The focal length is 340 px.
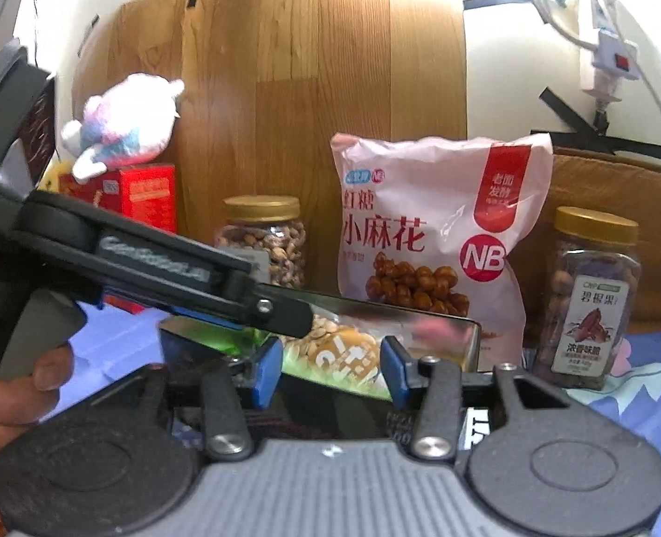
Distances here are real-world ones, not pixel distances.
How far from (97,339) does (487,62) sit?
1.836 feet

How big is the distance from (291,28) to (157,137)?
0.235 meters

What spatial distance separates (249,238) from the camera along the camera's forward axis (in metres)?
0.374

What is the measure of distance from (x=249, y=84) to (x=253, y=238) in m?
0.224

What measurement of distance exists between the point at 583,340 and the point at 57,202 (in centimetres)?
37.5

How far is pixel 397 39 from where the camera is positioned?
0.338 m

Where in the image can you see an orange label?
(339,359)

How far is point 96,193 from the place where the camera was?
397 millimetres

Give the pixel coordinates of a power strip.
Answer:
(609, 56)

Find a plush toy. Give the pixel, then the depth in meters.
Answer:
[125,117], 0.361 meters

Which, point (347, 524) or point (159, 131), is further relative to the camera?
point (159, 131)

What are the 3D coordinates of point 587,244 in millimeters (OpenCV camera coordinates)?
(230, -20, 248)

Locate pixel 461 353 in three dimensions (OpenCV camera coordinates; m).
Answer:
(0.080, 0.052, 0.199)

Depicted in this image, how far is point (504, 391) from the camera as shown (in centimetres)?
7.3

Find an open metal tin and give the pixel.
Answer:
(474, 343)

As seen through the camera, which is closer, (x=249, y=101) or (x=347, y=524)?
(x=347, y=524)

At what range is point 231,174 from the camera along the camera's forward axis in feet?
1.535

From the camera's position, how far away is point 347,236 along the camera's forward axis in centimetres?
37.7

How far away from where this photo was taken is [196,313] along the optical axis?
0.116 m

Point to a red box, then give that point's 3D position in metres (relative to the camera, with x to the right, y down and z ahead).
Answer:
[148,191], at (-0.249, -0.104, 0.421)

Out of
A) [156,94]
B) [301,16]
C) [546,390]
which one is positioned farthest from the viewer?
[156,94]

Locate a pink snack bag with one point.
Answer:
[432,233]

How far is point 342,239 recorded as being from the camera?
0.389 meters
